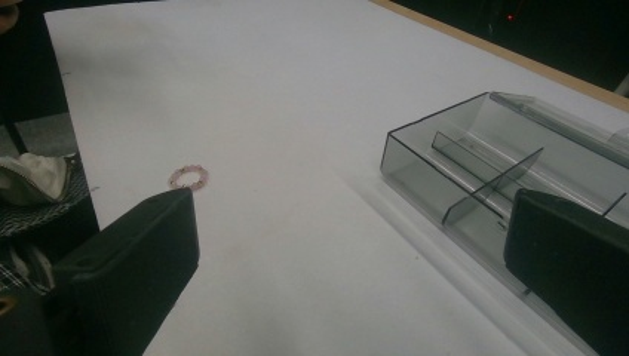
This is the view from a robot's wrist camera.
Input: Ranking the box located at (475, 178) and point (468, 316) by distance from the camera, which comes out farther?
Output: box located at (475, 178)
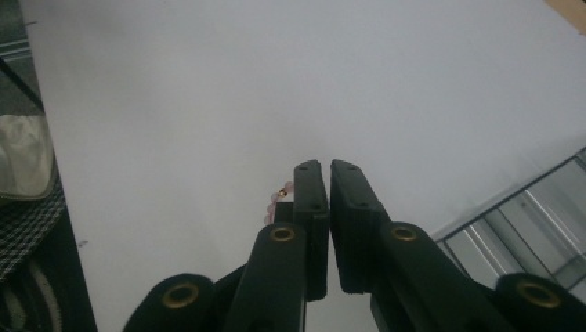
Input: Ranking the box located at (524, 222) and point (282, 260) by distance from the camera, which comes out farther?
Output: box located at (524, 222)
